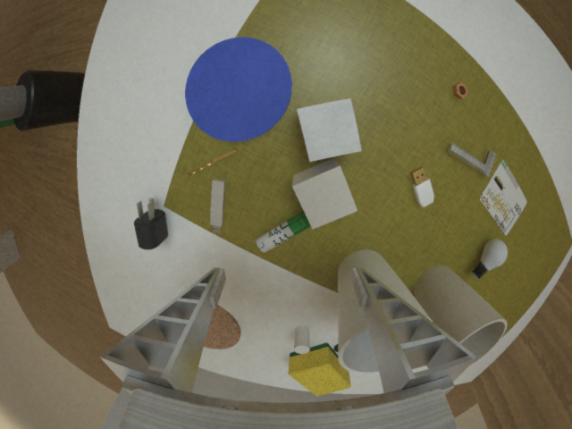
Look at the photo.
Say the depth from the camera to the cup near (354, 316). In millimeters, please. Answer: 134 mm
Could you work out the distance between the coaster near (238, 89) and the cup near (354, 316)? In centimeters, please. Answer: 18.2 cm
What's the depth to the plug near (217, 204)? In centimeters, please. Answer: 19.1 cm
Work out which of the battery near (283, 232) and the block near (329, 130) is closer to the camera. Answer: the block
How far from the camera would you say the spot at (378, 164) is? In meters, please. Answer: 0.175 m
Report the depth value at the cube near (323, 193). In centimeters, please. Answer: 15.2 cm
